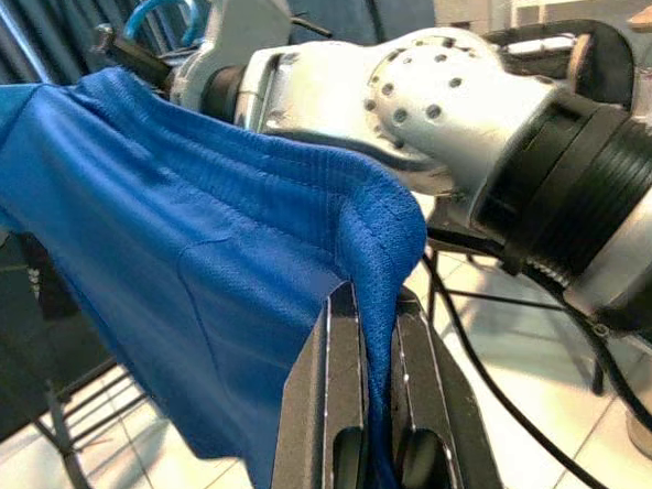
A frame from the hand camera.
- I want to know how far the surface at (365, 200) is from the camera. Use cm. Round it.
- about 10 centimetres
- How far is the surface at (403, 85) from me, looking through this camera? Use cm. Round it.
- about 17 centimetres
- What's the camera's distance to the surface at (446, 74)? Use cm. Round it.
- about 16 centimetres
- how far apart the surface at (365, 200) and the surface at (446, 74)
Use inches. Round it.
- about 4 inches
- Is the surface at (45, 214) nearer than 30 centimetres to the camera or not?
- yep
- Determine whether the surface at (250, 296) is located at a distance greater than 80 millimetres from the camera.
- yep
